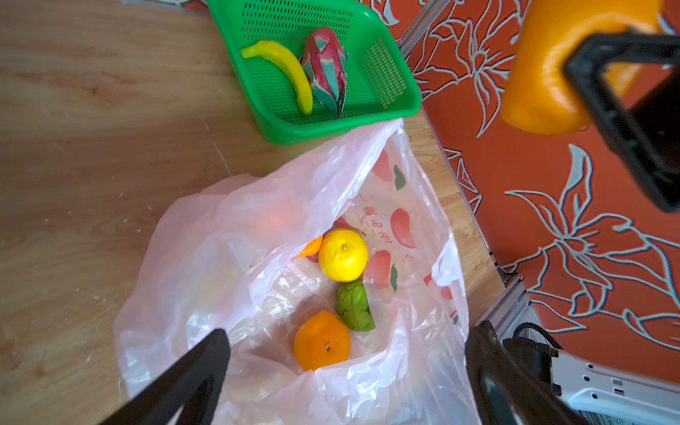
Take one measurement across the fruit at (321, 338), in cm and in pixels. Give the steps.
Actual span ≈ 7.6 cm
Endpoints: (293, 347), (349, 331)
Span in pixels = √((349 − 293)² + (347 − 331)²) = 58 px
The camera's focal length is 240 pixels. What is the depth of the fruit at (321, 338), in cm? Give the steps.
Distance from the camera = focal length × actual span / span in pixels = 240 × 7.6 / 58 = 31.4 cm
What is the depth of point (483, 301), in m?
0.562
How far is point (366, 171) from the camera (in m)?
0.165
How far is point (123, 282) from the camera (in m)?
0.268
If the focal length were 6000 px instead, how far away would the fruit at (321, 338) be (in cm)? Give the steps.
Distance from the camera = focal length × actual span / span in pixels = 6000 × 7.6 / 58 = 786.2 cm
